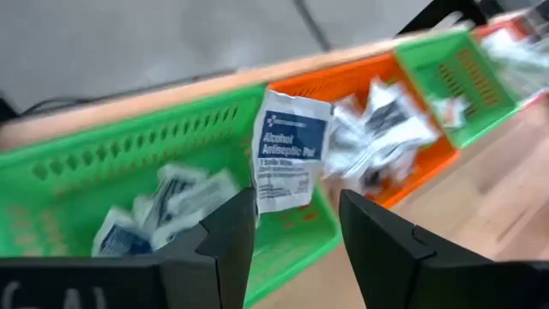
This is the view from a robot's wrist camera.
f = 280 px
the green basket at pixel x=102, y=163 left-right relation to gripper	left
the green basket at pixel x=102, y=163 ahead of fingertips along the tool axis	44 mm
